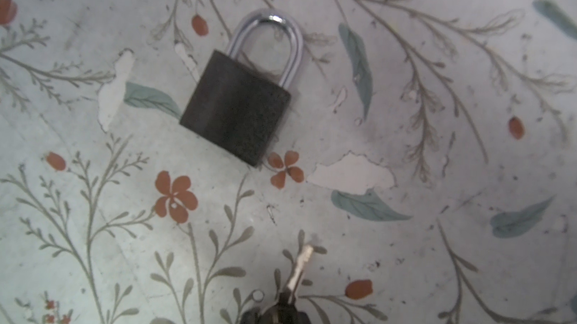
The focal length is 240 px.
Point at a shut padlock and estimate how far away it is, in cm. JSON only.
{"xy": [236, 106], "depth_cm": 8.2}
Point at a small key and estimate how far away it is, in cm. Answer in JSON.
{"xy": [297, 273], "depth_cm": 9.7}
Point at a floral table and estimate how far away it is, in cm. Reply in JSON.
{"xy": [453, 212], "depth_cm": 9.4}
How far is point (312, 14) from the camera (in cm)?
9.3
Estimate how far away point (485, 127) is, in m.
0.09
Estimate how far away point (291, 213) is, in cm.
9.6
